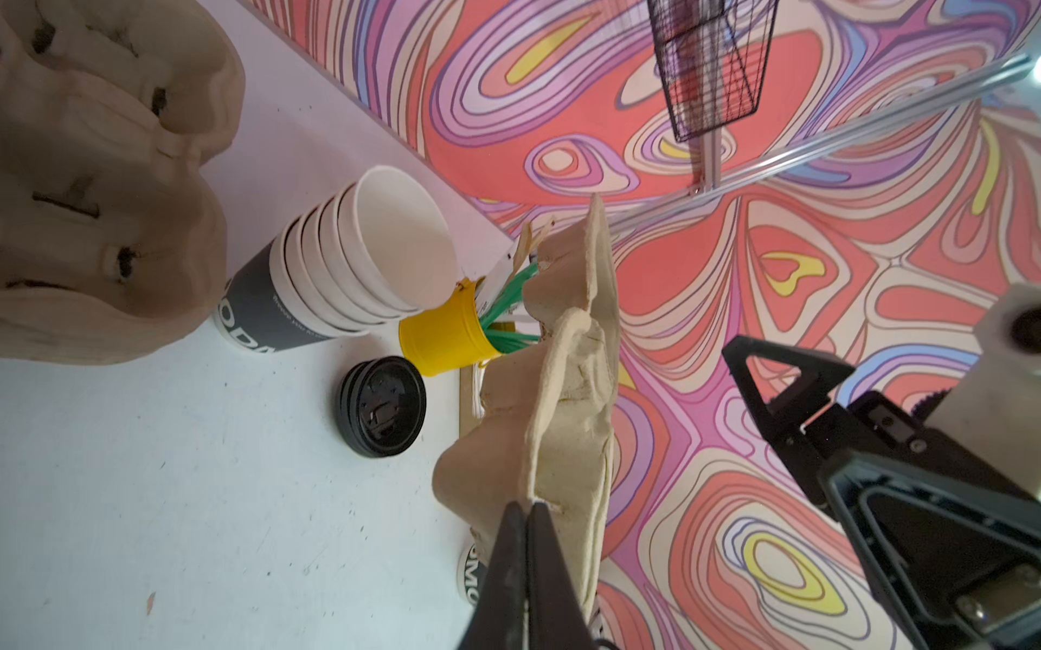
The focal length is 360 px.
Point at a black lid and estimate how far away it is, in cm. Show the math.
Location: (381, 411)
Opposite edges: (338, 407), (425, 407)
Size in pixels = 425 - 338 = 87 px
Physical size ≈ 9.0 cm
Distance = focal length × physical size / size in pixels = 360 × 9.0 / 87 = 37.2 cm
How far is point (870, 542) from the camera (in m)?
0.146
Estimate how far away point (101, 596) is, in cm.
19.7
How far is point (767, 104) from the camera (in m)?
0.659
